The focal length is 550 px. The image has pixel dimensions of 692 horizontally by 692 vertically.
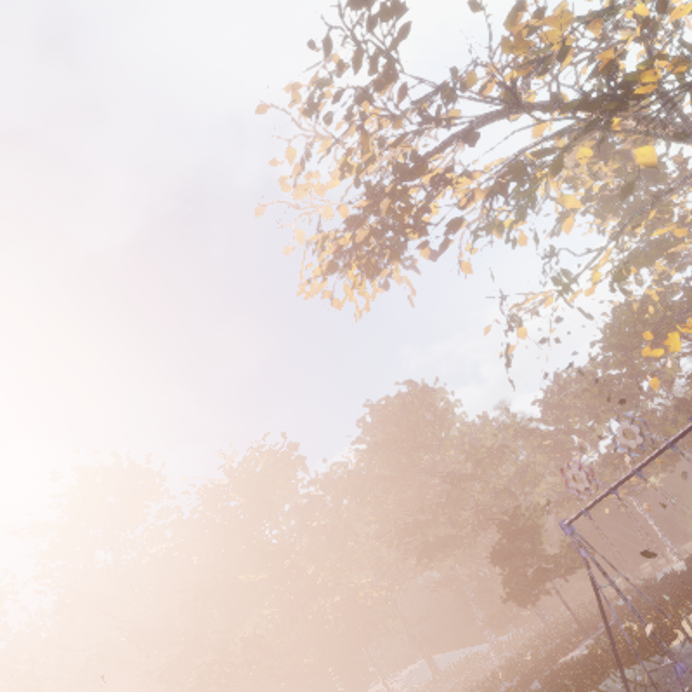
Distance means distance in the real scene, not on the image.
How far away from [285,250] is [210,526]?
162 feet

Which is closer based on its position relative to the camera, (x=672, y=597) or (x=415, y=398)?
(x=672, y=597)

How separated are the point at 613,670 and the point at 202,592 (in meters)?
42.7

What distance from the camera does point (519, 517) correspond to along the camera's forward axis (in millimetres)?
41339

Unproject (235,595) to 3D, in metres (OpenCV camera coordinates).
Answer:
(-11.78, 25.93, 58.65)

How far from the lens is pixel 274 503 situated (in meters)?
74.2

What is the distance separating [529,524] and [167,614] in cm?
3763

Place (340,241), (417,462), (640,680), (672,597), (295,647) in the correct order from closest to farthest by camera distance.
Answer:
1. (640,680)
2. (340,241)
3. (672,597)
4. (417,462)
5. (295,647)

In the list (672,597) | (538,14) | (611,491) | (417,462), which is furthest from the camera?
(417,462)

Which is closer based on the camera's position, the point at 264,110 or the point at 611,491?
the point at 611,491

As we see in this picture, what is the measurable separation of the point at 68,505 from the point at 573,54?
6736cm

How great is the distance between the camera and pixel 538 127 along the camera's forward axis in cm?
2467

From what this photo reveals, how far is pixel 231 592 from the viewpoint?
58050 mm

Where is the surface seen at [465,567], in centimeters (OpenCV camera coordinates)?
(1532, 2870, 7455)

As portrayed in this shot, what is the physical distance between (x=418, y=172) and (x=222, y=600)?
1967 inches

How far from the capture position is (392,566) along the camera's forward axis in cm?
7981

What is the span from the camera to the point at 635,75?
16.7 metres

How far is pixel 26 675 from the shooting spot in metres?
49.0

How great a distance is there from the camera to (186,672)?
54.9 m

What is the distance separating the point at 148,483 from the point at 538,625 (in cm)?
5202

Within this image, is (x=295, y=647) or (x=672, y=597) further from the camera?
(x=295, y=647)

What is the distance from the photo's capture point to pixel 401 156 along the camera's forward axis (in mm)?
23855

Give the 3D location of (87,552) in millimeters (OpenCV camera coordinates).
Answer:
(-31006, 24465, 65836)
